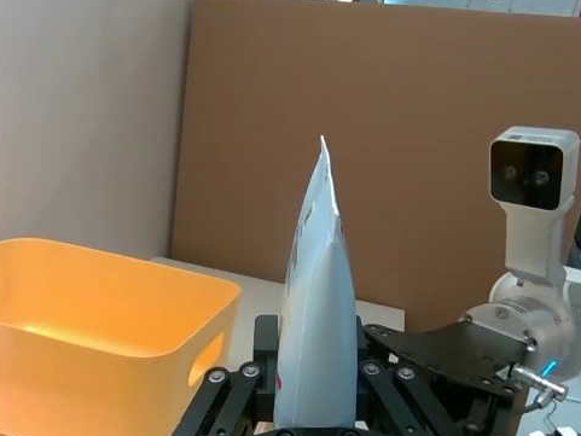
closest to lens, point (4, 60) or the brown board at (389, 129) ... Point (4, 60).
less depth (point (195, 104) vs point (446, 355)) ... Point (446, 355).
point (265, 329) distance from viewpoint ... 17.0 cm.
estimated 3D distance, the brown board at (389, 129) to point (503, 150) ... 55.2 cm.
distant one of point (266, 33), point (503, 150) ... Point (266, 33).
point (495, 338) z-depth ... 28.2 cm.
